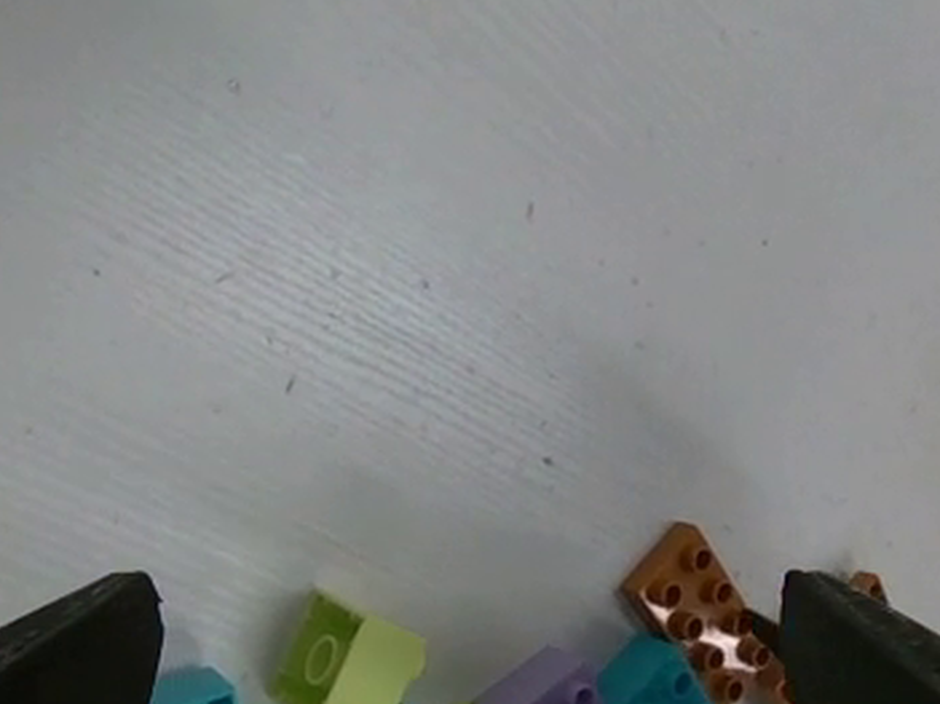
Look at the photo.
Q: Please indicate whether the robot's gripper is to the left or right of the purple brick @ (544, 699) in the image.
Options: left | right
A: left
Q: Does pushing the gripper 0.1 m ahead make its fingertips undershoot the purple brick @ (544, 699)?
Options: No | Yes
A: No
